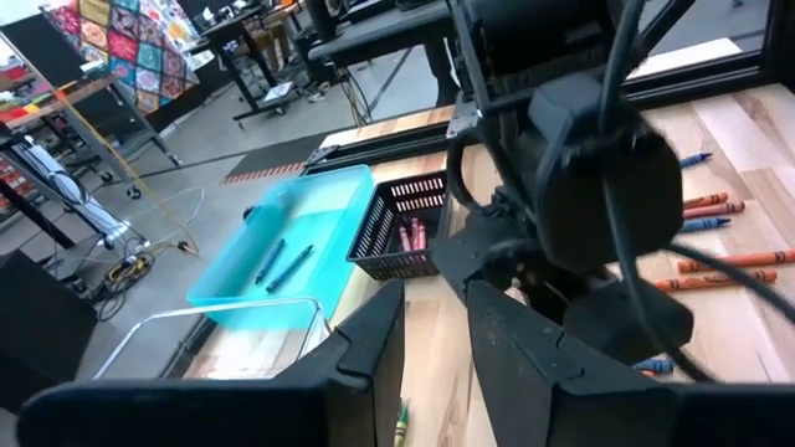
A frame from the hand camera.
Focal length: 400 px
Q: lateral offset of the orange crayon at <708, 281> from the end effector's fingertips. For the orange crayon at <708, 281>: 25.2 centimetres right.
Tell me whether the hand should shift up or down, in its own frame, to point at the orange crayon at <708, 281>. In the gripper's own frame, the vertical direction toward the orange crayon at <708, 281> is down.
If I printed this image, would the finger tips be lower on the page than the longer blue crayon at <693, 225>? Yes.
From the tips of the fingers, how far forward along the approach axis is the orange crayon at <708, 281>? Around 20.9 centimetres to go.
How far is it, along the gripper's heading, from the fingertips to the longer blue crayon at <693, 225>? That'd be 27.0 centimetres.
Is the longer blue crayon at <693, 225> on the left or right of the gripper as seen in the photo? Easy: right.
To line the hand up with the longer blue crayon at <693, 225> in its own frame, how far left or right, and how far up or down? It's 27.4 centimetres right and 7.5 centimetres down in the gripper's frame.
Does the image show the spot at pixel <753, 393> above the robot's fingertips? No.
